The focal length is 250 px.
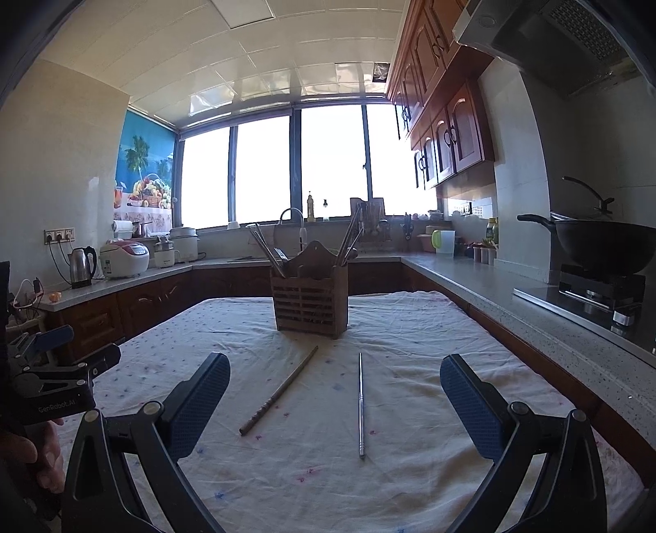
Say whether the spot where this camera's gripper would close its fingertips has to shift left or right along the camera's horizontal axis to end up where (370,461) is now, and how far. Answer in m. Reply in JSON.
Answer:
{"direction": "right", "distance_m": 0.032}

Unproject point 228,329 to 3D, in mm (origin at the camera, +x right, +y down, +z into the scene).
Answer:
(-240, 109, 536)

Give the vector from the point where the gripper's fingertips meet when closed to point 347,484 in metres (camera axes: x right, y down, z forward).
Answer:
(0.011, 0.130, 0.030)

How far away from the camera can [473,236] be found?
1.541 m

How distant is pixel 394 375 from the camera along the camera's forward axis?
1.094 ft

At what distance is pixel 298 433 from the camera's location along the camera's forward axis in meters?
0.227

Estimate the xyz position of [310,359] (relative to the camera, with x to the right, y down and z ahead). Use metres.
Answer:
(-0.038, 0.126, 0.395)

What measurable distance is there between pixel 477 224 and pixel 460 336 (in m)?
1.349

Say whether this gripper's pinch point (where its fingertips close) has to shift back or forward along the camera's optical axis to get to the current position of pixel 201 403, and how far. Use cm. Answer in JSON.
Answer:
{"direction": "back", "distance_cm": 5.4}

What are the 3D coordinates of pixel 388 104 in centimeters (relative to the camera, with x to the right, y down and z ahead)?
(52.8, -171.2, 196.7)

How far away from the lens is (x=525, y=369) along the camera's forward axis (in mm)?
281

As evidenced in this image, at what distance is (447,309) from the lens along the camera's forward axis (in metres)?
0.606

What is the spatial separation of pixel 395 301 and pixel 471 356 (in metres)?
0.357

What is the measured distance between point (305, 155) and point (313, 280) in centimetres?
205.7

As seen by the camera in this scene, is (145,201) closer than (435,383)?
No

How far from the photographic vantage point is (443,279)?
75.4cm

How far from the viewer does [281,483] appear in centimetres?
15.8

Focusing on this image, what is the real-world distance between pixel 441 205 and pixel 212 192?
2.235 meters

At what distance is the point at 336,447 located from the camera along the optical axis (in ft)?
0.676

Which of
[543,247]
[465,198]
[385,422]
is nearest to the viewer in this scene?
[385,422]

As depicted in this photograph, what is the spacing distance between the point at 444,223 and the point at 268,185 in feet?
5.393

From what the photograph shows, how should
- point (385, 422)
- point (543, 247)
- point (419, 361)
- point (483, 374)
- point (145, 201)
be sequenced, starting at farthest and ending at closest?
point (145, 201), point (543, 247), point (419, 361), point (483, 374), point (385, 422)

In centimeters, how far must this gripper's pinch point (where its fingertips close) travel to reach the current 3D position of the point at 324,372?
24.5

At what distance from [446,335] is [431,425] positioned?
0.262 meters

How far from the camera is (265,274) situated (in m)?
1.586

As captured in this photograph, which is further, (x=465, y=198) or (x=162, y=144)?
(x=162, y=144)

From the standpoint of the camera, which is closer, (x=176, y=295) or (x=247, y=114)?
(x=176, y=295)
